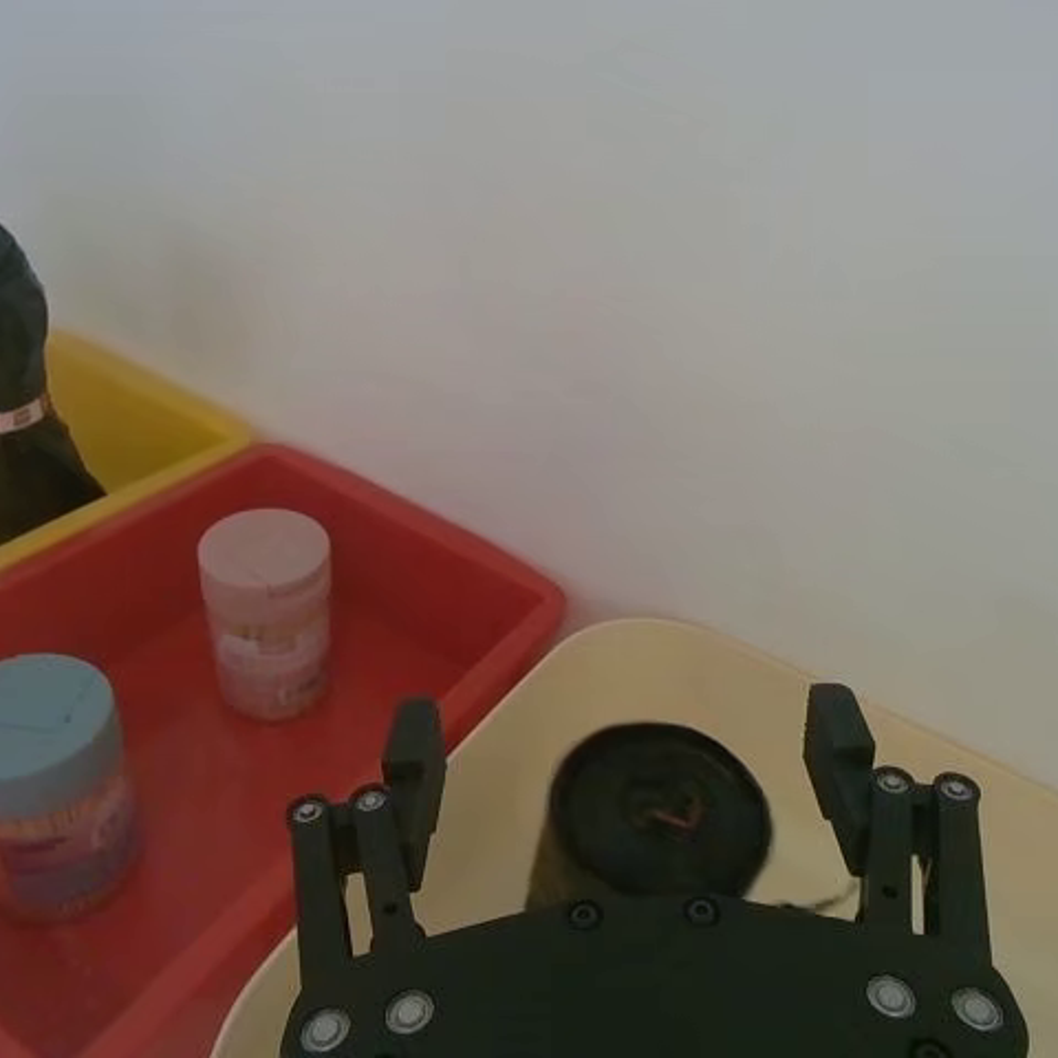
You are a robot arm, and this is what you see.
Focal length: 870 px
> What would a ruler say the pink jar seen at <265, 560> is, lengthwise? Roughly is fine. Reply in plain English.
9 cm or so.
> More than 3 cm wide: is that true of the pink jar seen at <265, 560>? Yes or no?
yes
> Depth of the pink jar seen at <265, 560> from the viewer? Roughly is fine. Reply in plain English.
Roughly 33 cm.
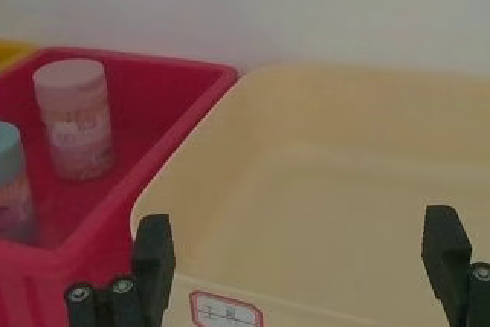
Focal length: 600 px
> Depth of the pink jar seen at <69, 86> from the viewer? Roughly is fine. Reply in plain English.
Roughly 41 cm.
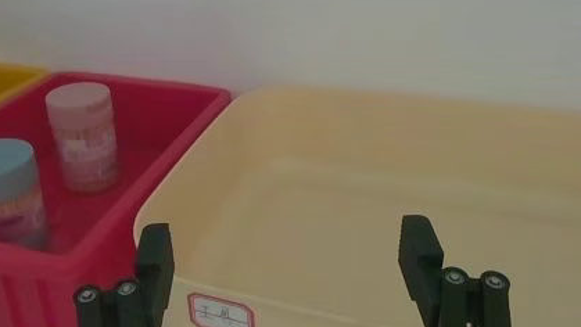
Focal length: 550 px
> Depth of the pink jar seen at <78, 107> from the viewer? Roughly is fine. Reply in plain English.
Roughly 41 cm.
